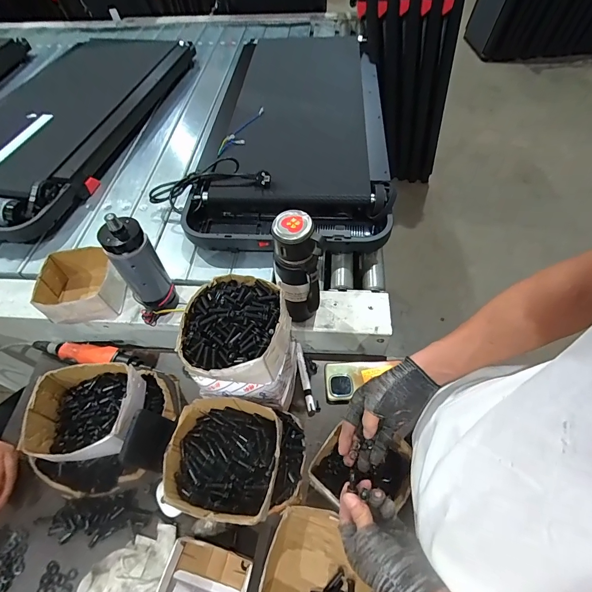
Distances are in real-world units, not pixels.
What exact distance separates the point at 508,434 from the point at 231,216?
2.345ft

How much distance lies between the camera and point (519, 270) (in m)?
1.63

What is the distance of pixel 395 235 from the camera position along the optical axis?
67.34 inches

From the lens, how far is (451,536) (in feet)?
1.14

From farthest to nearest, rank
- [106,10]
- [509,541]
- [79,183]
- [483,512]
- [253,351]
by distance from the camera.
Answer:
1. [106,10]
2. [79,183]
3. [253,351]
4. [483,512]
5. [509,541]

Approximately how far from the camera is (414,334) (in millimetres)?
1460

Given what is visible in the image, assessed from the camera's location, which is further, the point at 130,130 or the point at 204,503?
the point at 130,130

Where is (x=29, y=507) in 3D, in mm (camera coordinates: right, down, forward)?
(-461, 365, 600)

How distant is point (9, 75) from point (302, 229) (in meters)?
1.63

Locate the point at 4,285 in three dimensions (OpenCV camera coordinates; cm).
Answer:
(-65.9, -2.4, 78.7)

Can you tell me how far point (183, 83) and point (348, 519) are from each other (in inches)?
57.46

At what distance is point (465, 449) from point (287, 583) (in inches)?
14.75

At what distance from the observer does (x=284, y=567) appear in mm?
536

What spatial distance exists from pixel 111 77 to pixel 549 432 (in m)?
1.65

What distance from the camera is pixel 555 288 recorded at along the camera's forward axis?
39.4cm

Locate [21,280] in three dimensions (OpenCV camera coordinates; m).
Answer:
(-0.622, -0.036, 0.790)

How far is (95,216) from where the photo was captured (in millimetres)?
872

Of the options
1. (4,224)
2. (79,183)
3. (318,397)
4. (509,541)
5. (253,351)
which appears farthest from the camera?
(79,183)

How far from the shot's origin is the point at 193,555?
541mm

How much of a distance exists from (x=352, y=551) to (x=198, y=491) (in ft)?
0.72

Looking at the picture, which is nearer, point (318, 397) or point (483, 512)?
point (483, 512)

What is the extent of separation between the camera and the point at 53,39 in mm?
1507

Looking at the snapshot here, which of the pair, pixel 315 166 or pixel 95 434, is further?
pixel 315 166
